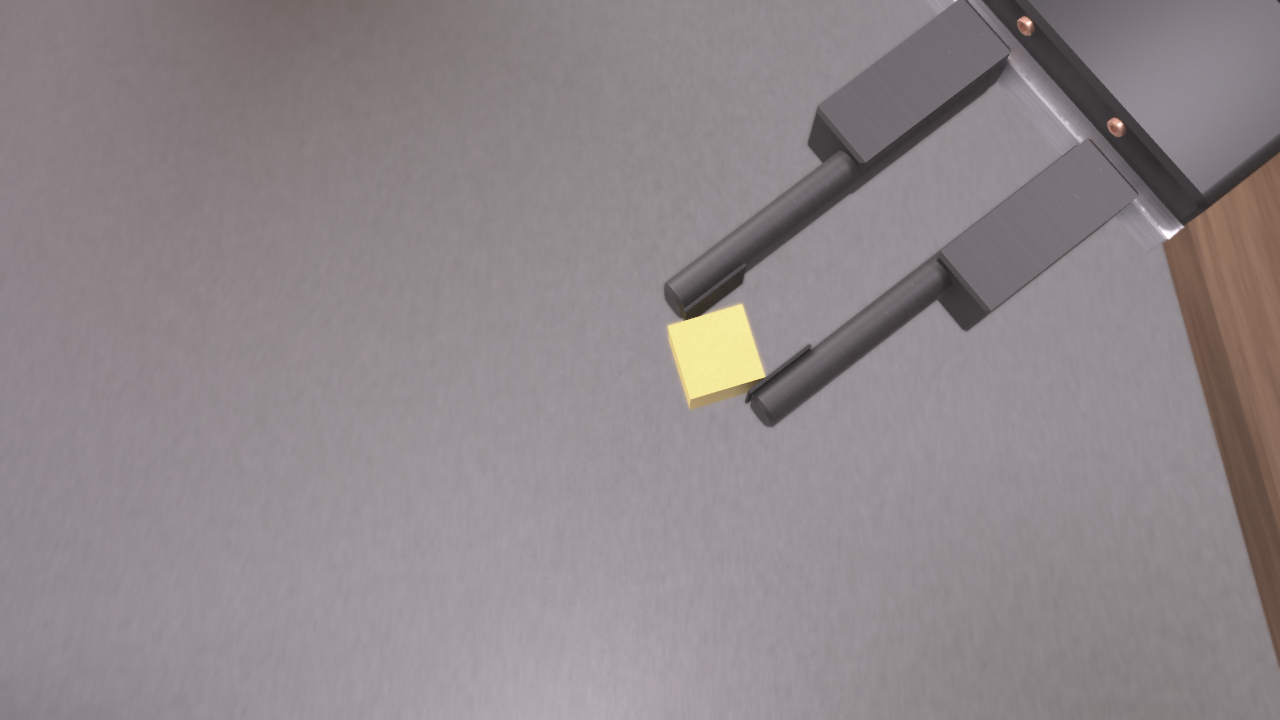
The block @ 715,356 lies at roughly 30 cm from the camera.
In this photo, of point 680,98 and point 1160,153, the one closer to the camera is point 1160,153.
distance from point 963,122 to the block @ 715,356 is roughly 149 cm
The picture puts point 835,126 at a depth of 31 cm.
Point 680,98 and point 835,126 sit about 148 cm from each other.
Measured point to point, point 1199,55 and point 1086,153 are 4 cm apart.
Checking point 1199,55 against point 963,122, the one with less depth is point 1199,55.
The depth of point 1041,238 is 30 cm.
